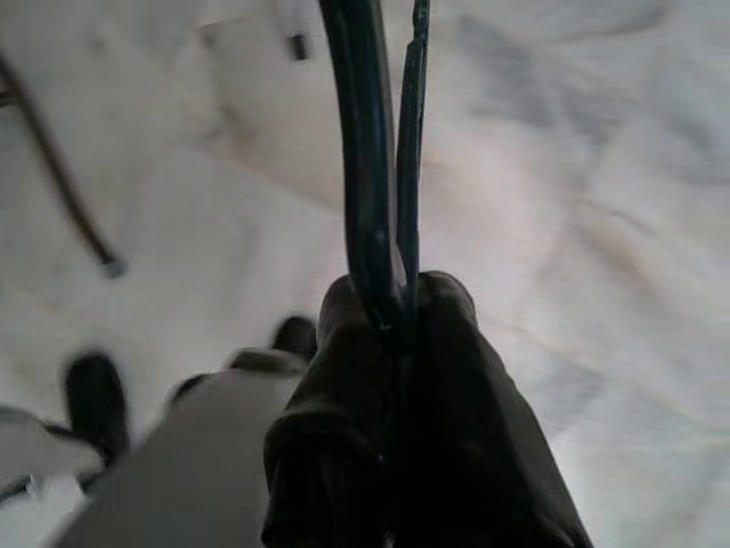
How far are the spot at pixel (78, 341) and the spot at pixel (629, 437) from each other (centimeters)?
74.9

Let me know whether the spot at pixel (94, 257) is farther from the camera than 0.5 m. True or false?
True

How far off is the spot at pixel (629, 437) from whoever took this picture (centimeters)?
59.8

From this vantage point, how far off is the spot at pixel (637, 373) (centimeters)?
60.3

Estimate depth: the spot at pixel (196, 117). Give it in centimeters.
64.2

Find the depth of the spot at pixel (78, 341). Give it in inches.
24.6

